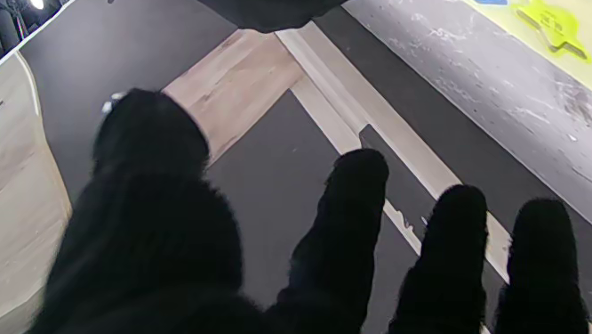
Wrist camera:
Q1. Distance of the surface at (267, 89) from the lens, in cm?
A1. 78.4

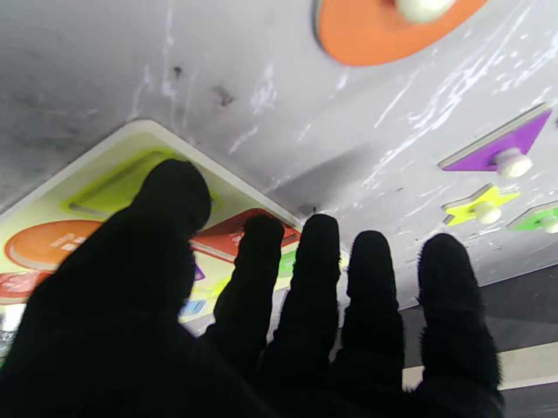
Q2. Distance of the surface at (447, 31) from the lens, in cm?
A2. 8.9

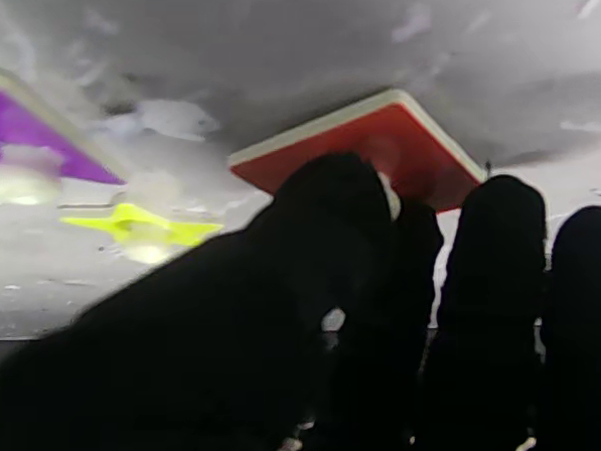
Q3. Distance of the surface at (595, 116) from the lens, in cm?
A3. 10.1

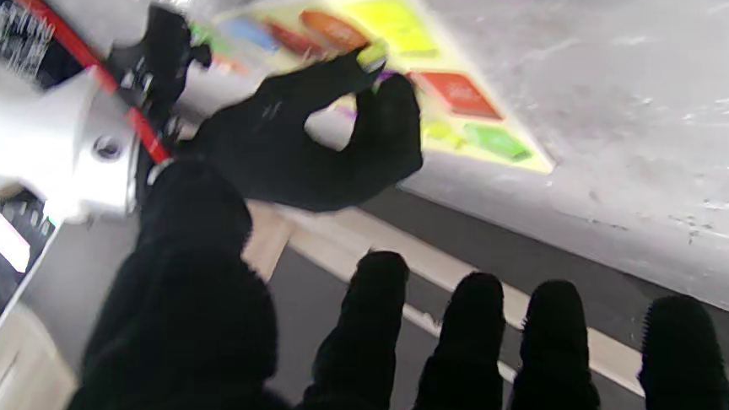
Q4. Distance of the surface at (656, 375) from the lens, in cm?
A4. 10.8

